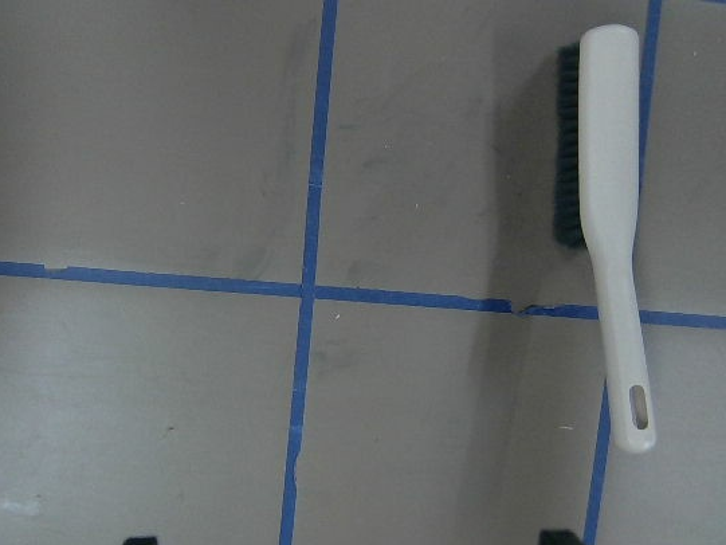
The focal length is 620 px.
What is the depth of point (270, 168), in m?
0.447
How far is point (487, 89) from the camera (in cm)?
44.9
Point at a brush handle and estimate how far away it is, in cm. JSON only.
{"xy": [608, 47], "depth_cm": 40.0}
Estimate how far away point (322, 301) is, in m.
0.459
